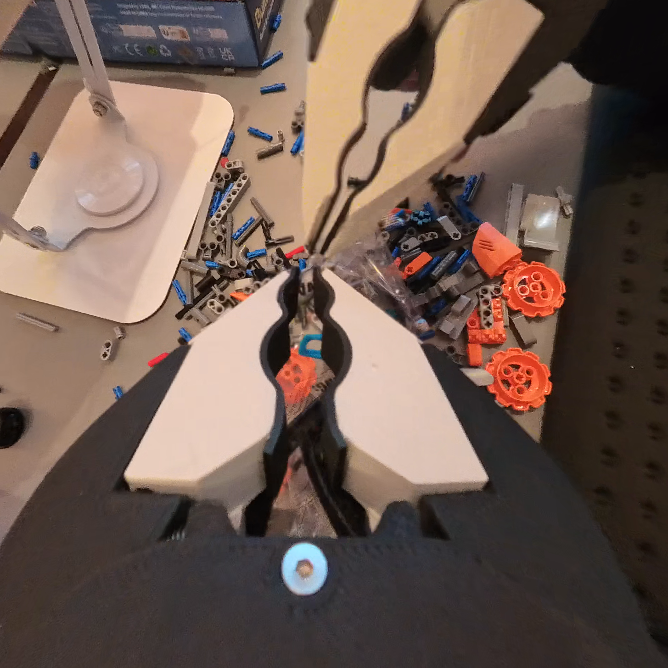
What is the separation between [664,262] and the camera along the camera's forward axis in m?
0.254

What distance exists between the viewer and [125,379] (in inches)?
10.72

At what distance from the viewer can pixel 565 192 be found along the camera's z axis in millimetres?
290

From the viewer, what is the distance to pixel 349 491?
0.077 m

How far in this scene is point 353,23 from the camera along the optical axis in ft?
0.373

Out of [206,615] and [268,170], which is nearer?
[206,615]

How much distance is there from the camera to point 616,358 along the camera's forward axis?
24.2cm

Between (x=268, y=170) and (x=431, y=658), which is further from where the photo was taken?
(x=268, y=170)

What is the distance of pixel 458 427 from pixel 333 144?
102mm

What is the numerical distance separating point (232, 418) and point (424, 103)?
0.116 m

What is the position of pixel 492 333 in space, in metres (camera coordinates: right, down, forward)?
(0.104, -0.002, 0.256)

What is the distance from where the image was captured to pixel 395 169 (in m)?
0.128

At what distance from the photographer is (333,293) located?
0.380 feet

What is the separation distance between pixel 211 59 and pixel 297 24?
0.092 meters

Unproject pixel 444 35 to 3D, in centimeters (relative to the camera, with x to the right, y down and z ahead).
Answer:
(3.4, -9.5, 11.4)

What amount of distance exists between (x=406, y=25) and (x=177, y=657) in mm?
158

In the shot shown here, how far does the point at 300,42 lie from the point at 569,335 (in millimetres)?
345

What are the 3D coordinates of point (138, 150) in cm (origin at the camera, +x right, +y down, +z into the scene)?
(-17.5, -16.5, 30.8)

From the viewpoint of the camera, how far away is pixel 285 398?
0.829ft

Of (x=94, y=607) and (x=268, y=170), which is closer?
(x=94, y=607)

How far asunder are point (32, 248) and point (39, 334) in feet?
0.255
